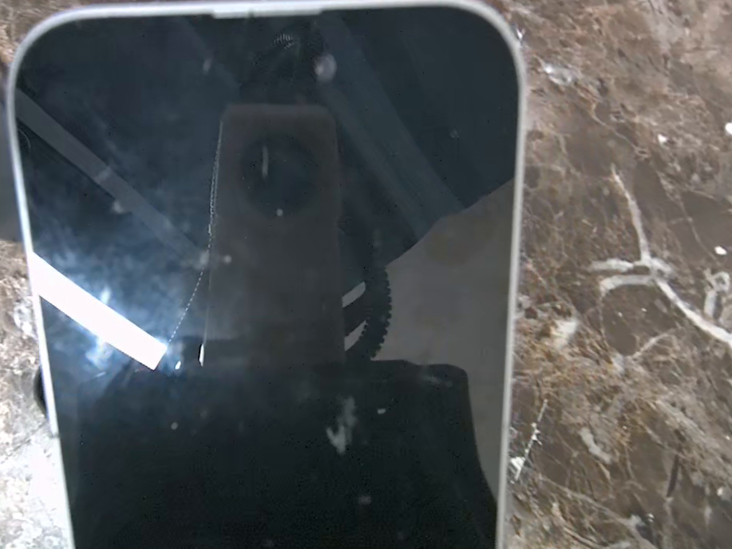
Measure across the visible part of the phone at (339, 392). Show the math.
Physical size ≈ 7.0 cm
Endpoints: (45, 396), (508, 390)
Size in the image = sqrt((508 - 45)^2 + (396 - 390)^2) = 463 px
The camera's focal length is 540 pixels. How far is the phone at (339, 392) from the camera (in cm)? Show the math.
Distance = focal length * physical size / size in the image = 540 * 7.0 / 463 = 8.2 cm
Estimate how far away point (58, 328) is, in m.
0.08
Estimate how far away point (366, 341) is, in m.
0.08
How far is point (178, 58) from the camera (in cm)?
7.1
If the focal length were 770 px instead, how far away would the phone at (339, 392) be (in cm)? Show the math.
Distance = focal length * physical size / size in the image = 770 * 7.0 / 463 = 11.6 cm
